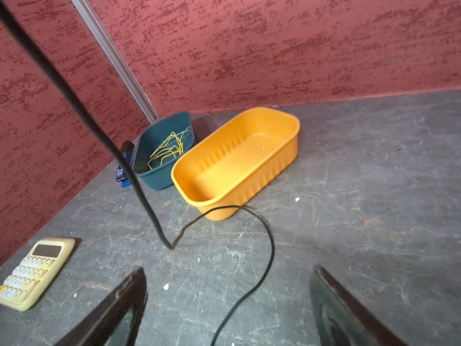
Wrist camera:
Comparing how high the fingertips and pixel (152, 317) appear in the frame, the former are higher.
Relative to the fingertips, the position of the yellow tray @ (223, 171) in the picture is higher.
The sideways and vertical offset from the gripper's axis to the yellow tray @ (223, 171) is 1 millimetre to the right and 111 millimetres down.
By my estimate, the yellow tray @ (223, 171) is 429 millimetres from the camera.
